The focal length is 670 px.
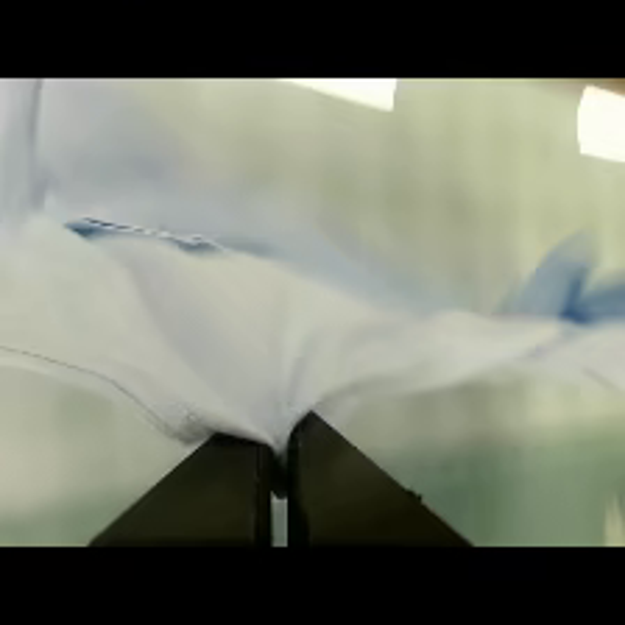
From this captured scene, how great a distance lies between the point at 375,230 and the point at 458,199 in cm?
11.7

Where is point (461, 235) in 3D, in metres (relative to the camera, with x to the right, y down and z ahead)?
(0.172, -0.089, 0.679)

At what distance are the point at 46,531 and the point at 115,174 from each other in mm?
254

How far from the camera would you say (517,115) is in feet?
2.391

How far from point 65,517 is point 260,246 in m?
0.260

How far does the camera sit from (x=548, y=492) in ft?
2.230

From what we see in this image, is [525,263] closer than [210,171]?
No

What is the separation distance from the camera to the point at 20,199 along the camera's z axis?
0.456m

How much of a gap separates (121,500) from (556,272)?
53.4 centimetres

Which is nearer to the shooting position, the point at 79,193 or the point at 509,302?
the point at 79,193

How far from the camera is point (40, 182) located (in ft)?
1.528

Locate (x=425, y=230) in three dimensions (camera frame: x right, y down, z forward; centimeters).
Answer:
(13.0, -9.1, 65.2)

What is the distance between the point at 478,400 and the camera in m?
0.664

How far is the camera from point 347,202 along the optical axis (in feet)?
1.970

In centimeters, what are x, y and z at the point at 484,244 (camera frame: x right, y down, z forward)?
(20.0, -8.2, 69.6)

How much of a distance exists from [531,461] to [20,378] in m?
0.493

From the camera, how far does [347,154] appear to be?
599 millimetres

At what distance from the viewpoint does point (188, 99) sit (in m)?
0.510

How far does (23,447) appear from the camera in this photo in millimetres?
444

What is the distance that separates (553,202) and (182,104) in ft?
1.493
